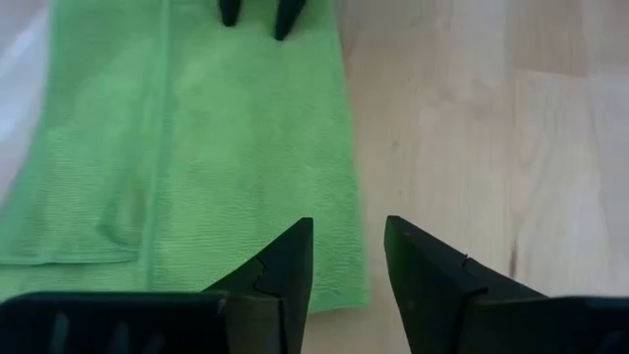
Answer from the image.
### Is the spot at (296, 268) nearer to the camera than the spot at (200, 52), or the other way round?
spot at (296, 268)

### Is it the case that the spot at (79, 129) lies farther from the camera than the spot at (444, 322)?
Yes.

### In this picture, how far from the camera is the spot at (573, 116), in cm?
18.0

### What's the straight distance from the spot at (139, 157) over to the spot at (415, 168), in cm?
15.2

### How far is the spot at (415, 168) from me, looking through this camera, in cm?
17.1

### i need the depth for the spot at (139, 157)
(in cm)
17.7

### how far is the spot at (444, 322) from the spot at (296, 268) in real life
(in cm)
3.5

